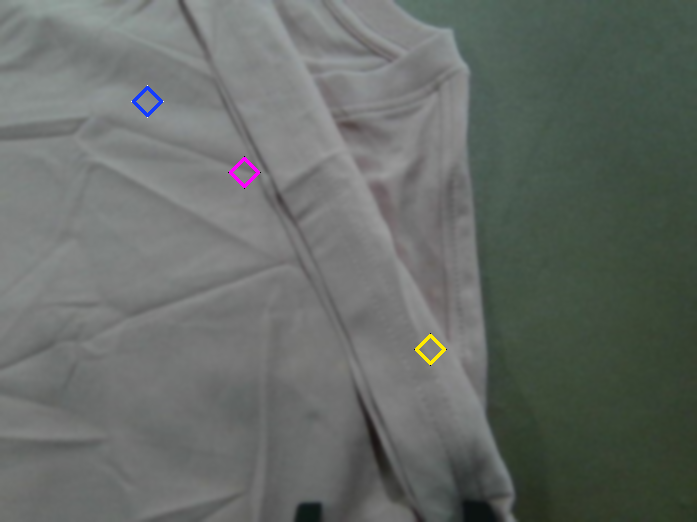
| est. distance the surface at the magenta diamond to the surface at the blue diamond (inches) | 2.2 |
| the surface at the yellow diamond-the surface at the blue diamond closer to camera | surface at the yellow diamond |
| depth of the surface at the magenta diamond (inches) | 7.7 |
